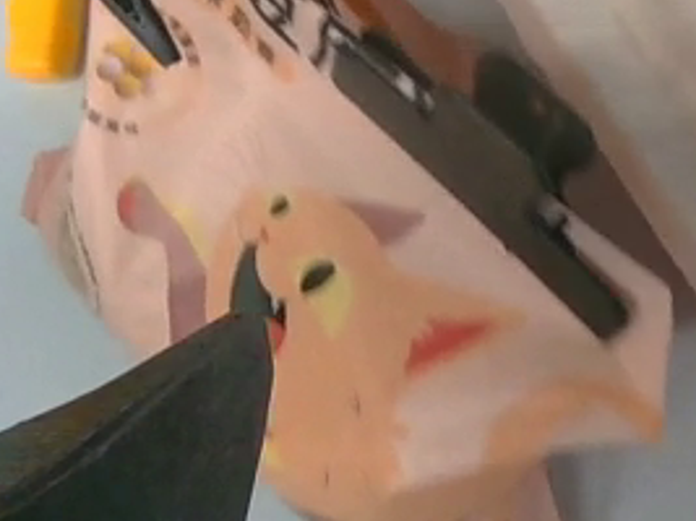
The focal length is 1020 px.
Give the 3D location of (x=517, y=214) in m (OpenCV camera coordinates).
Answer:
(0.042, -0.011, 0.250)

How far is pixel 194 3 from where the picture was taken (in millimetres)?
302

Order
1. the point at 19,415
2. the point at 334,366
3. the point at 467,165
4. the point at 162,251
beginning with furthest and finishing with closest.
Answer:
the point at 19,415, the point at 162,251, the point at 334,366, the point at 467,165

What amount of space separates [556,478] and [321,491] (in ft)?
0.392

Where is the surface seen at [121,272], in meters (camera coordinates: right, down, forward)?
(-0.066, 0.003, 0.324)

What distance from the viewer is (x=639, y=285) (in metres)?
0.249

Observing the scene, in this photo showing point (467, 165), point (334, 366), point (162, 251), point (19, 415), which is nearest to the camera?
point (467, 165)

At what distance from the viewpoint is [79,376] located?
0.419 m

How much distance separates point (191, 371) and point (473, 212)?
0.153m

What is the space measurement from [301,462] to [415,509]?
0.035 metres

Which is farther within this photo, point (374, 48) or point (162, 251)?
point (162, 251)

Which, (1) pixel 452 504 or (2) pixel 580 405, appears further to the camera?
(1) pixel 452 504

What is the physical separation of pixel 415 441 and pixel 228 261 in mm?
81

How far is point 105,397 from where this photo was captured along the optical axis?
0.116 metres

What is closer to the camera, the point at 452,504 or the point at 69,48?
the point at 452,504

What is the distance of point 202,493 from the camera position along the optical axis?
12.7cm

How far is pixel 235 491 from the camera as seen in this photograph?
14.0 centimetres

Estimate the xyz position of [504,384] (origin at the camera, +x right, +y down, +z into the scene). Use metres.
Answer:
(0.041, 0.033, 0.268)

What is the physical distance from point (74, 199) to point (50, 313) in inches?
4.41

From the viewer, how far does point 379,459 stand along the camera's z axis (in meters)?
0.280

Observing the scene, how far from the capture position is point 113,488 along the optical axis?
0.103 meters

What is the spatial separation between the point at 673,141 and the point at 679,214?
0.022 metres

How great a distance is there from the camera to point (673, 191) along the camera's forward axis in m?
0.289
